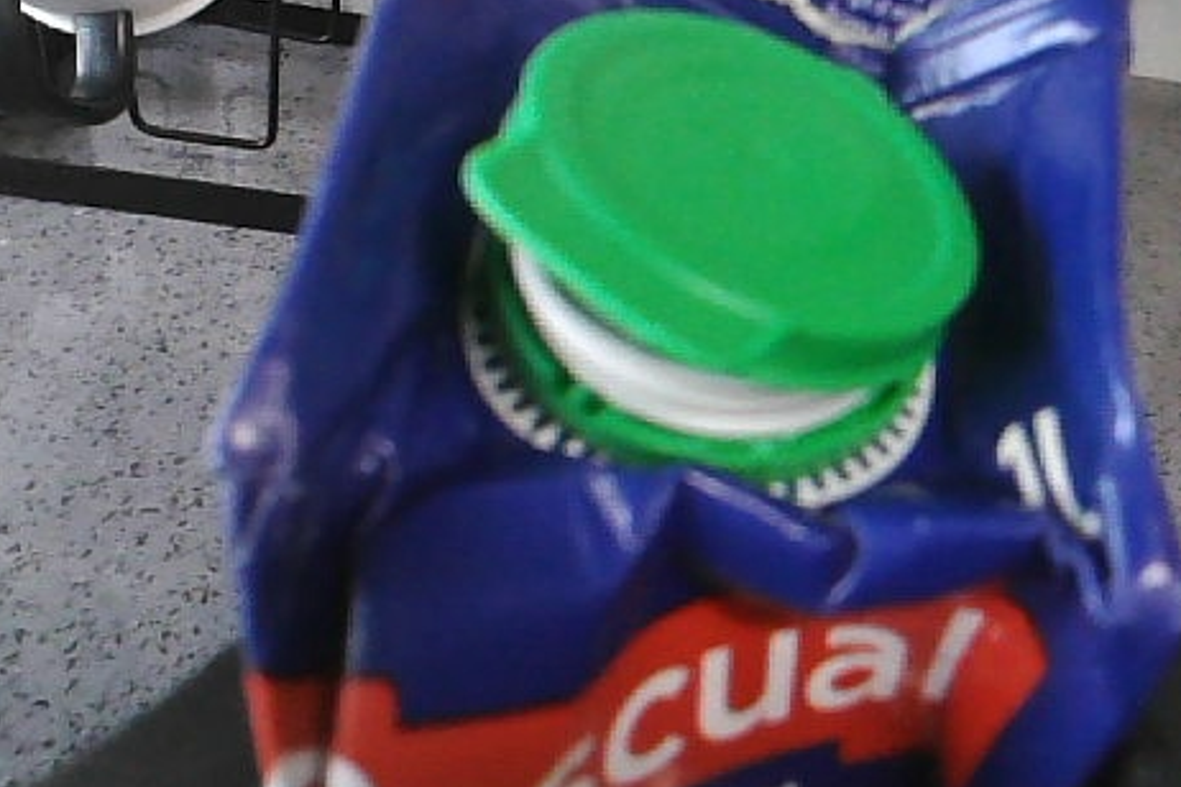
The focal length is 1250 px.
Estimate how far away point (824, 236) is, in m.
0.070
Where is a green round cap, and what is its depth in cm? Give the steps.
Location: (719, 185)
Edges: (521, 75), (945, 322)
Size in pixels = sqrt((945 - 521)^2 + (322 - 75)^2) = 491 px
Actual size ≈ 2.8 cm
Distance from the camera = focal length * actual size / size in pixels = 1250 * 2.8 / 491 = 7.1 cm
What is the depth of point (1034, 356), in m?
0.072
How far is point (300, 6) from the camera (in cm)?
50.7
